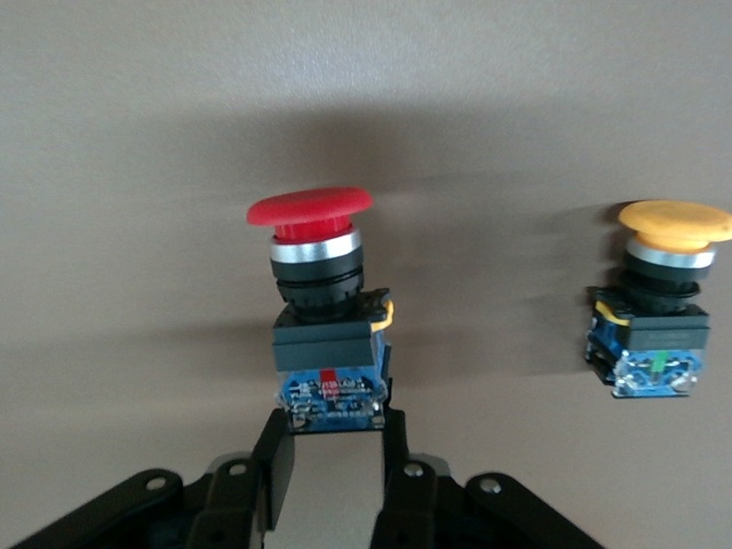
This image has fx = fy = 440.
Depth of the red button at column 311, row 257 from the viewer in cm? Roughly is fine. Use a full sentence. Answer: Along the camera's viewing axis, the red button at column 311, row 257 is 14 centimeters out.
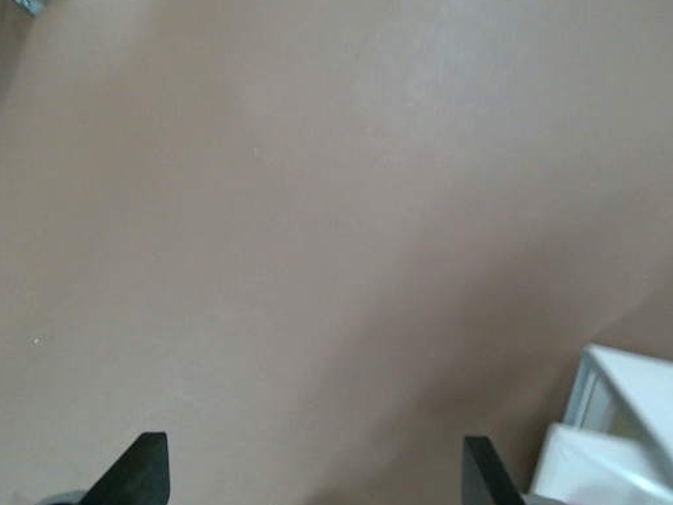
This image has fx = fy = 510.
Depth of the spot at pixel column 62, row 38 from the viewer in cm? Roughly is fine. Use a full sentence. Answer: Along the camera's viewing axis, the spot at pixel column 62, row 38 is 47 centimeters out.
